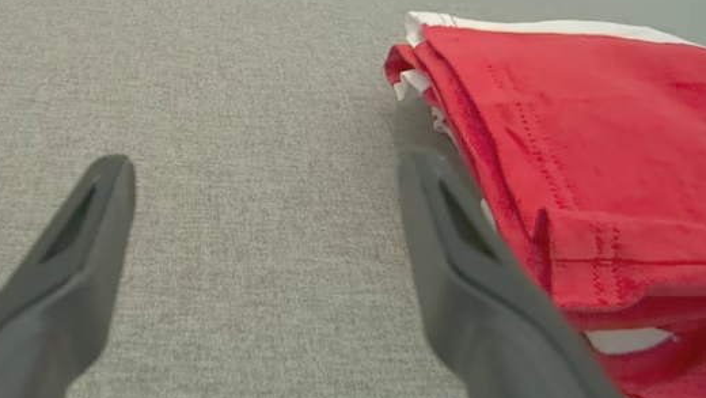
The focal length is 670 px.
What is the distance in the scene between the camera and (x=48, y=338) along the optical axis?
76 mm

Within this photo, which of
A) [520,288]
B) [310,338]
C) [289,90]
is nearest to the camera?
[520,288]

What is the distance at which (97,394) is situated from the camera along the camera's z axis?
183 mm

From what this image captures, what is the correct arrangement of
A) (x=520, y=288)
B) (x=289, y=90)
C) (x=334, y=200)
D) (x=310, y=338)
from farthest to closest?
(x=289, y=90) → (x=334, y=200) → (x=310, y=338) → (x=520, y=288)

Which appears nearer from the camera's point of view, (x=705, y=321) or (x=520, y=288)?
(x=520, y=288)

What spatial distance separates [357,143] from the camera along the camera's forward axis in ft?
0.941

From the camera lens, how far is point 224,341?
205 millimetres

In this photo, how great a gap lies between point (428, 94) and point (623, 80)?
0.066m

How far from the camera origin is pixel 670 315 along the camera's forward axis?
0.204 meters

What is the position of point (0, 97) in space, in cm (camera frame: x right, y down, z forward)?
(-14.7, -4.2, 25.9)

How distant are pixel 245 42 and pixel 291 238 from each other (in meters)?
0.138

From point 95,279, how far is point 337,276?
15.0 centimetres

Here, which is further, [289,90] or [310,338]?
[289,90]

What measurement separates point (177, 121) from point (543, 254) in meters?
0.151

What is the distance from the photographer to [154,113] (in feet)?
0.893

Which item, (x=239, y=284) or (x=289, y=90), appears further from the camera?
(x=289, y=90)

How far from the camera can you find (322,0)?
1.332ft

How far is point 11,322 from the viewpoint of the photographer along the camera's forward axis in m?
0.075

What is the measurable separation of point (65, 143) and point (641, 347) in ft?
0.688

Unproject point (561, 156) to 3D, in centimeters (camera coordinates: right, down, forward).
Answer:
(6.4, -1.4, 21.9)

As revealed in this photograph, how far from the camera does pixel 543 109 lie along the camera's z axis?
0.228 metres

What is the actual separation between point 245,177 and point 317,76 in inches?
3.45

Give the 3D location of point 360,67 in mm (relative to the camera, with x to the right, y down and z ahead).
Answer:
(4, -66, 338)
